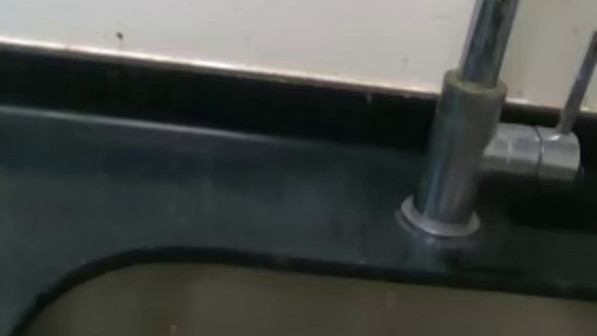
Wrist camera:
Q1. Depth of the faucet located at (502, 22) from the viewer, in millimeters? Return JSON.
A1. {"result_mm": 398}

Q2. Looking from the camera, how much further away is the surface at (92, 15) than the surface at (527, 215), in millimeters? Return JSON.
A2. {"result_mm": 84}

Q3. Under 1000 millimetres from the camera, the surface at (502, 211)? Return JSON.
A3. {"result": true}

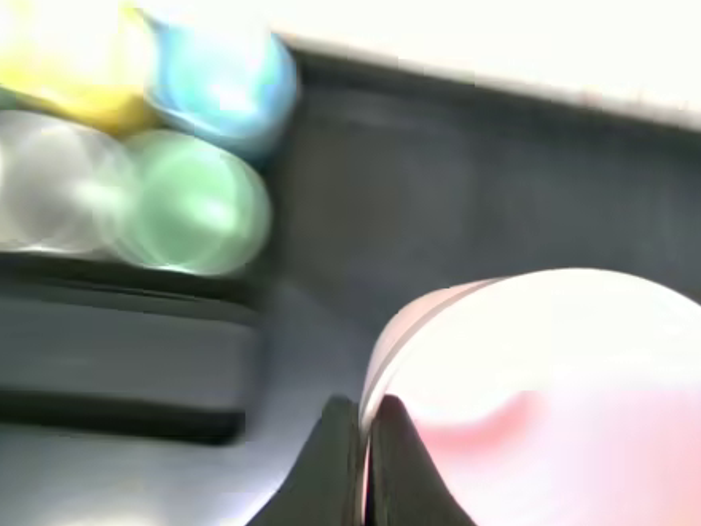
Q4. Depth of the surface at (528, 16) from the viewer, in millimeters? Return JSON.
A4. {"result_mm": 367}

Q5. Looking from the camera, how much further away is the surface at (356, 230) than the pink cup located at (587, 413), in millimeters? Return JSON.
A5. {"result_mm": 262}

Q6. Under 90 millimetres from the camera, the surface at (397, 501)? Return JSON.
A6. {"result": true}

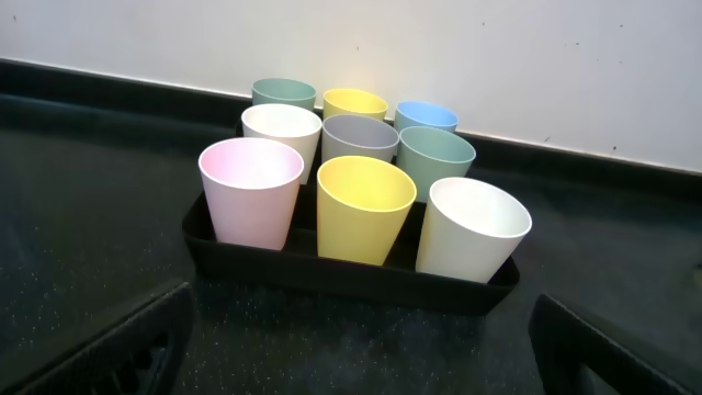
Q7. Depth of the tray located at (330, 279) from the viewer, in millimeters? Return JSON.
A7. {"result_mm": 281}

Q8. Looking from the camera, how much further away is the surface at (578, 104) than the pink cup located at (250, 190), in millimeters? Return JSON.
A8. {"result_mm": 264}

Q9. Under 600 millimetres from the camera, the white cup located at (471, 229)? Return JSON.
A9. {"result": true}

